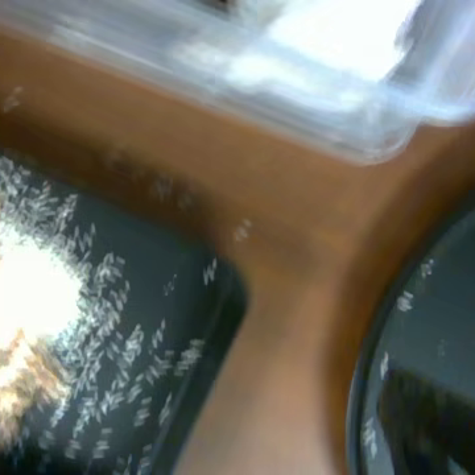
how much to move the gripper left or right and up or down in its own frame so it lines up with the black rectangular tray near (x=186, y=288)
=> right 1 cm, down 7 cm
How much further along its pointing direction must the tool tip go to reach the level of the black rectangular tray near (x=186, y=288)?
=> 16 cm
